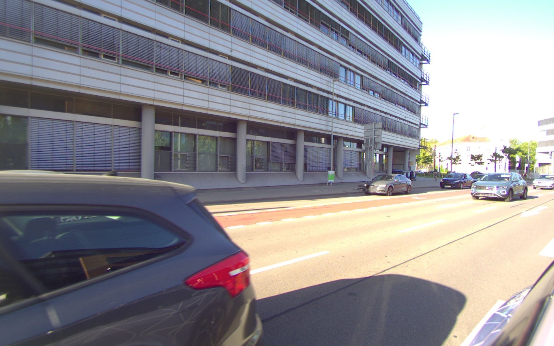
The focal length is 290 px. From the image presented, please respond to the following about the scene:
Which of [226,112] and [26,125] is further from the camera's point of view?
[226,112]

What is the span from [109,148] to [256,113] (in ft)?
28.5

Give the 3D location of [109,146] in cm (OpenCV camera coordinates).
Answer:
(-776, -105, 1356)

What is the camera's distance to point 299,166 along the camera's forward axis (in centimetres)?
2262

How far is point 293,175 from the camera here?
2250cm

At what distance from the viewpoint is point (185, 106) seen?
1505cm

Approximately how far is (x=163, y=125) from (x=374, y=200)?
11.7 metres

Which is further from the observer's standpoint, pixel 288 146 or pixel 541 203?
pixel 288 146

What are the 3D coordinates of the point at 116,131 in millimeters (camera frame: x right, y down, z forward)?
(-7541, -1768, 13779)

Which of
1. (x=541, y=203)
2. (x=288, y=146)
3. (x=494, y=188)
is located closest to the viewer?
(x=541, y=203)

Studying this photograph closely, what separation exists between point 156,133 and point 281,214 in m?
9.20

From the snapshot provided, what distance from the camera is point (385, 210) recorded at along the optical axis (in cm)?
1120

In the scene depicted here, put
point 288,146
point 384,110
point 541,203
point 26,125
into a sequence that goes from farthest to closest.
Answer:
1. point 384,110
2. point 288,146
3. point 541,203
4. point 26,125

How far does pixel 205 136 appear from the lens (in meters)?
17.6

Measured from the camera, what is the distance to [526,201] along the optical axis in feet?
48.2

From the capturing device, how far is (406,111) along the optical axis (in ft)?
122

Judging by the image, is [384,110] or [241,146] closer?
[241,146]

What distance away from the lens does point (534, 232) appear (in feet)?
23.4

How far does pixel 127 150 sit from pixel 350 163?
21.4m

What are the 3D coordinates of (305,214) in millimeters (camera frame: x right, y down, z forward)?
(1117, 1498, 10003)

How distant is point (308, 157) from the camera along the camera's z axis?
79.9 ft

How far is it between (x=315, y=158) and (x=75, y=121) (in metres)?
17.6

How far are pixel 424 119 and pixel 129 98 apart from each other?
4396 cm
